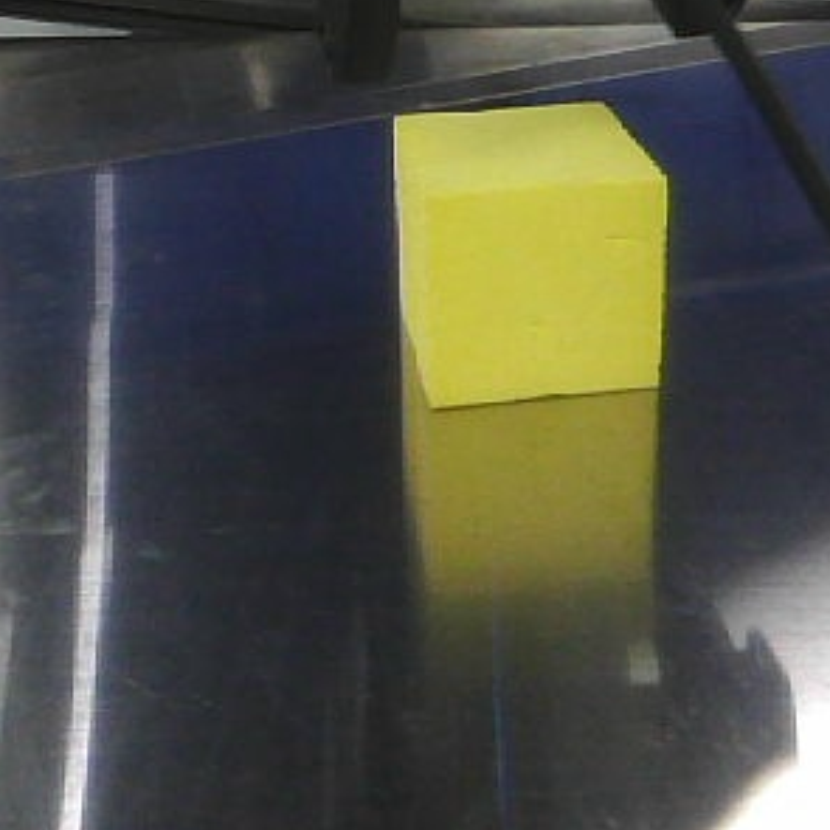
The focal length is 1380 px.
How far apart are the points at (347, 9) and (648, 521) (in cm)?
16.6
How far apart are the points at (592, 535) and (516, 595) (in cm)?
2.6
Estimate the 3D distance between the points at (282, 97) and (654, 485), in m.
0.39
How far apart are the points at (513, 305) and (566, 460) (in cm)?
4.8
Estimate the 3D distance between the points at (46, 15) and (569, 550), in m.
0.50
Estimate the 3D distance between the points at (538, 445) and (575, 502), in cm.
2.1
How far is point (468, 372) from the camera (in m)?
0.35
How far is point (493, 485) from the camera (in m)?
0.36
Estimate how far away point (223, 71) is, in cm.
69.4
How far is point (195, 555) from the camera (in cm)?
30.4
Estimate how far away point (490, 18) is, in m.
0.69
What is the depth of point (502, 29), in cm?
69.5
